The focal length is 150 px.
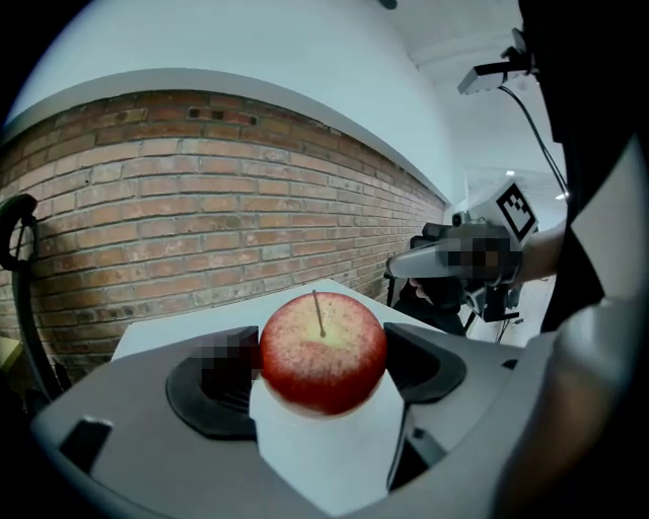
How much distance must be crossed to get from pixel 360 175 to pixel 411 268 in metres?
0.713

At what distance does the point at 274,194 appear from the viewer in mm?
480

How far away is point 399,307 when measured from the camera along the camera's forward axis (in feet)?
3.427

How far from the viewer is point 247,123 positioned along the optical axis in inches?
14.22

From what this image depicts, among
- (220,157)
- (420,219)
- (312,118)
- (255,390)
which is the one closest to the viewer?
(255,390)

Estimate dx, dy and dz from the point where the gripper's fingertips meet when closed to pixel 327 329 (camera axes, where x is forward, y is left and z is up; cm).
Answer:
(-4.5, 0.7, 2.1)

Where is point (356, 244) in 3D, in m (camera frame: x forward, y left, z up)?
(0.804, -0.168, 0.066)

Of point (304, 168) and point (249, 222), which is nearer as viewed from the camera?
point (249, 222)

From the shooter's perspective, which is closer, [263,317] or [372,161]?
[263,317]

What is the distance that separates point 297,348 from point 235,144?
0.552 m

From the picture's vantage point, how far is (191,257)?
0.355m

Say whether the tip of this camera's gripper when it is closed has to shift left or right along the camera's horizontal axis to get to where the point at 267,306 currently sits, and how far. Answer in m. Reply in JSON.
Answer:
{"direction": "left", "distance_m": 0.195}

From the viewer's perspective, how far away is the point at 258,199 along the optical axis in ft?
1.479

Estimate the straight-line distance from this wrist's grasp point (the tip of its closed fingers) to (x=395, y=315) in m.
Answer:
0.405

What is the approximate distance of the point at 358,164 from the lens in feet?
2.284

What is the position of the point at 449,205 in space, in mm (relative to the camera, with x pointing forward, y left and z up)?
(2191, -2206, 919)

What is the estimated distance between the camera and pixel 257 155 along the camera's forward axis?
41.2 cm

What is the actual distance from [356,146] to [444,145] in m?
1.806

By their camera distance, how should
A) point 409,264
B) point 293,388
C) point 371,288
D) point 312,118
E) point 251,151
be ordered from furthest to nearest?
1. point 371,288
2. point 312,118
3. point 251,151
4. point 409,264
5. point 293,388

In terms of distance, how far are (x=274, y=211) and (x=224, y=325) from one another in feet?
1.265

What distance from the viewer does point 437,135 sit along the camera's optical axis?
1170 mm

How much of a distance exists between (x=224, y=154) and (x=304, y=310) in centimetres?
51.6

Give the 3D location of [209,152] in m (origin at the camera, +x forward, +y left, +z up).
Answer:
(0.323, 0.329, 0.299)

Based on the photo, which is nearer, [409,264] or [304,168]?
[409,264]

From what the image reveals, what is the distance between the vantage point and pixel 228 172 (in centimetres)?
37.4

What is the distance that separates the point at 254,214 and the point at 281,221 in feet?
0.323

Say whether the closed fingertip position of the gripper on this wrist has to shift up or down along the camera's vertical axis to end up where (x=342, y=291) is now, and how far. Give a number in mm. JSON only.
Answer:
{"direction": "down", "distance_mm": 83}
